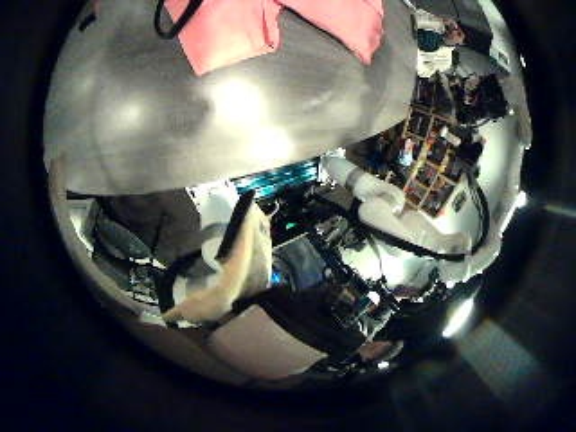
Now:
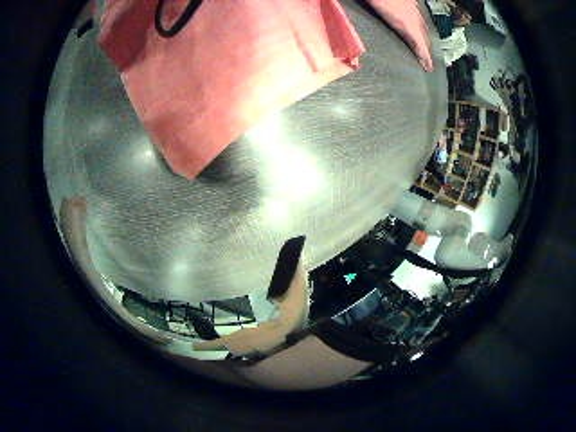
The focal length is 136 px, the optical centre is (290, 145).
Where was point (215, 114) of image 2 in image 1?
[213, 57]
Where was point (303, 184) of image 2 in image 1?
[242, 96]
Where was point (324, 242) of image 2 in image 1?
[254, 145]
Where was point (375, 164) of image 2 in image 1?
[290, 104]
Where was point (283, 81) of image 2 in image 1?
[239, 51]
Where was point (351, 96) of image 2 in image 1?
[273, 62]
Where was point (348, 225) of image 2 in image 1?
[271, 141]
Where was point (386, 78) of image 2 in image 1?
[304, 57]
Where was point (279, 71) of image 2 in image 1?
[238, 47]
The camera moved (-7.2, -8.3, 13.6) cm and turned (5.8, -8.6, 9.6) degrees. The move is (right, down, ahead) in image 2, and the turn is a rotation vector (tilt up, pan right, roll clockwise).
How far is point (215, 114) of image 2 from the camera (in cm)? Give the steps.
Match in image 1: (213, 57)
Lens distortion: too large to triangulate
Estimated depth: about 6.4 cm
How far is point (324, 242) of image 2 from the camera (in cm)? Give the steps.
Match in image 1: (254, 145)
Lens distortion: too large to triangulate
Estimated depth: about 14.5 cm
